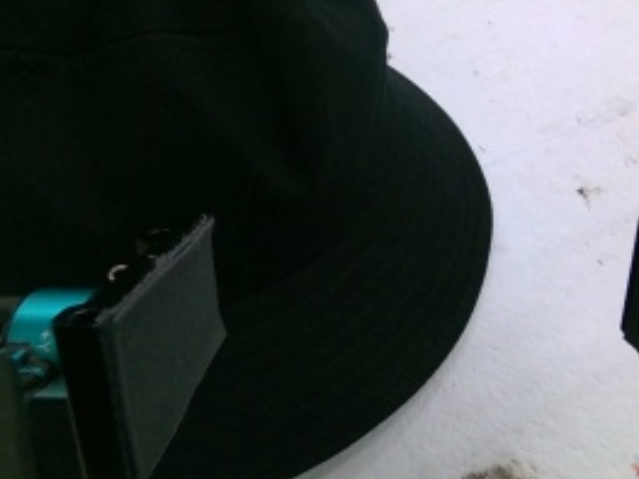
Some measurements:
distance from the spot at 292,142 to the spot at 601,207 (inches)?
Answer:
6.9
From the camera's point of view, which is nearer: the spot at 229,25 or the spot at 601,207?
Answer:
spot at 229,25
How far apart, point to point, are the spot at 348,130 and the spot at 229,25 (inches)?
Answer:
1.9
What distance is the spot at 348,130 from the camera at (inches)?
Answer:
6.6
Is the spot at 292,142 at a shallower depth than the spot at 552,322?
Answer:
yes
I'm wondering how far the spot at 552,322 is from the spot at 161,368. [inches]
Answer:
7.3
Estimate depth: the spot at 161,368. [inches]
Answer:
3.2
